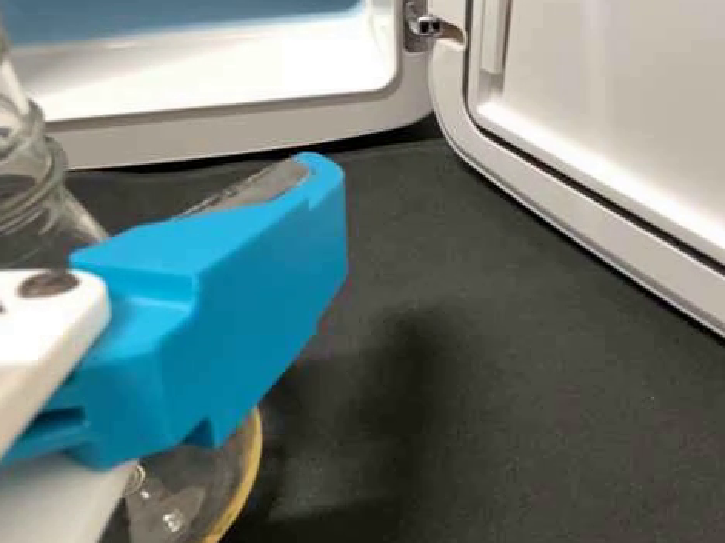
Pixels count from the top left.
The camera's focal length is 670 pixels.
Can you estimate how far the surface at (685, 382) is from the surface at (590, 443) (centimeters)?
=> Close to 4.0cm.
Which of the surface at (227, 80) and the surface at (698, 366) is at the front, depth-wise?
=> The surface at (698, 366) is closest.
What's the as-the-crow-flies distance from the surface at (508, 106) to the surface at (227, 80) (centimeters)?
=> About 13.6cm apart.
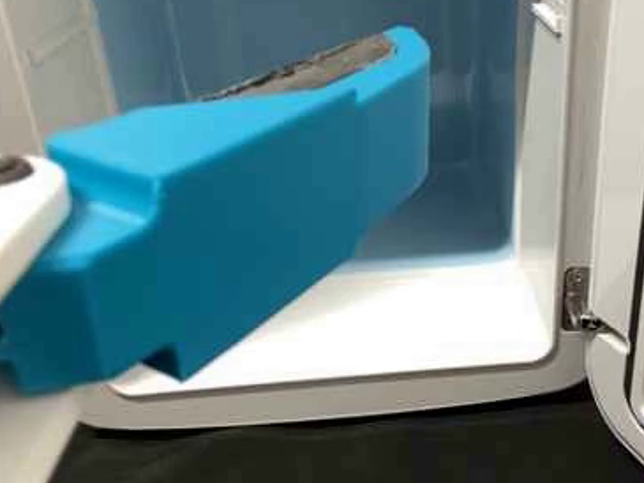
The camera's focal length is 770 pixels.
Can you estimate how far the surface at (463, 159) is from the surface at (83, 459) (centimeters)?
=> Close to 28.0cm.
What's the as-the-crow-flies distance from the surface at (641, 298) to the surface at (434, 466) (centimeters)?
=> About 11.8cm apart.
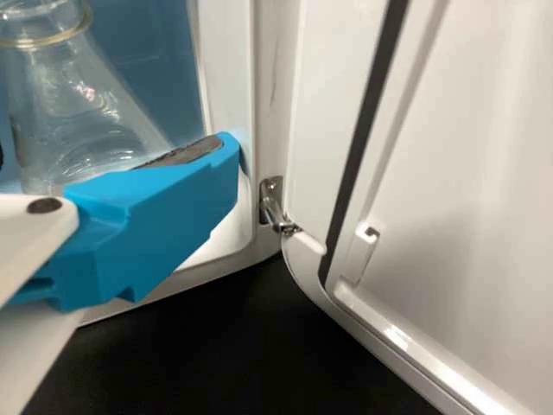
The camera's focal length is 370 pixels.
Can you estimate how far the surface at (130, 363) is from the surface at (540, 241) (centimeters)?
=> Close to 17.8cm.
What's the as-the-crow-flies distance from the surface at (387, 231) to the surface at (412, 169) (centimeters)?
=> About 2.9cm apart.
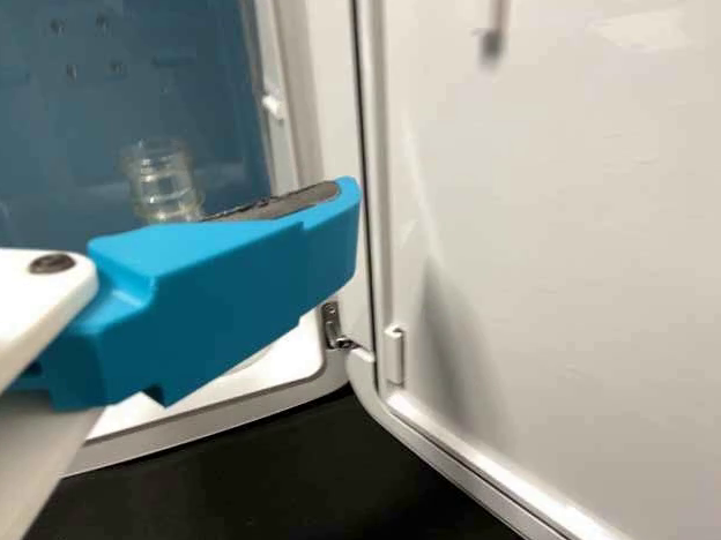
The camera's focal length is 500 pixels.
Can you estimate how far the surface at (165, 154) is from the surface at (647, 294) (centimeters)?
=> Close to 34.3cm.
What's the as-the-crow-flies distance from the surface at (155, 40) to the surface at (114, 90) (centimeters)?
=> About 4.5cm apart.
